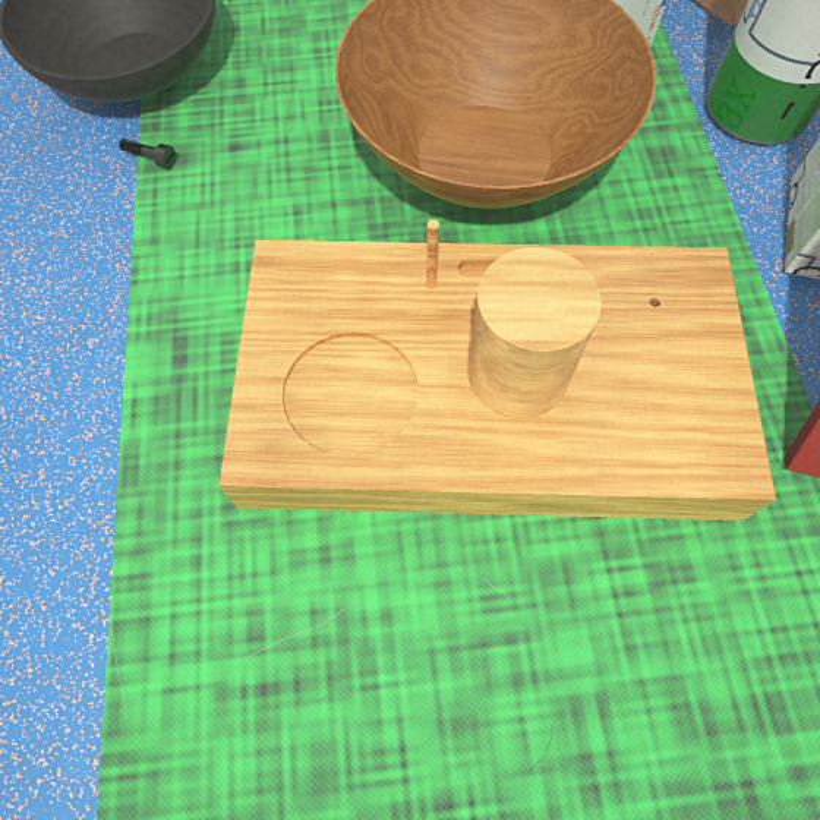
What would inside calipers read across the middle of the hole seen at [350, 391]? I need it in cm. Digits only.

5.2

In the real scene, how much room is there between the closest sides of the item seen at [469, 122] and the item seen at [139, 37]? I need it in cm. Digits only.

7.8

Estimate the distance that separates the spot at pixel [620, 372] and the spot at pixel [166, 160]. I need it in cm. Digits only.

23.9

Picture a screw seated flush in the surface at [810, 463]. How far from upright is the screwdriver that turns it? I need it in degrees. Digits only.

63

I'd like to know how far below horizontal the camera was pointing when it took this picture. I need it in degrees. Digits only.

66

